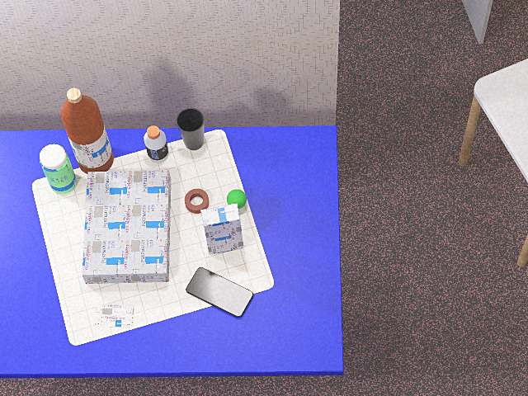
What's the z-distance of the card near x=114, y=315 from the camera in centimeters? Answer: I'd say 280 cm.
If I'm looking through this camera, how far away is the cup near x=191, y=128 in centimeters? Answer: It's roughly 298 cm from the lens.
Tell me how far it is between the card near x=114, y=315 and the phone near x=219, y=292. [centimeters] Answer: Around 25 cm, point to point.
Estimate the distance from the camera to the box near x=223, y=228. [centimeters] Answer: I'd estimate 275 cm.
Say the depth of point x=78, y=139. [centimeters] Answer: About 280 cm.
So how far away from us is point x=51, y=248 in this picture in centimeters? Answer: Roughly 288 cm.
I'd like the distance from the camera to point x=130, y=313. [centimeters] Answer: 281 cm.
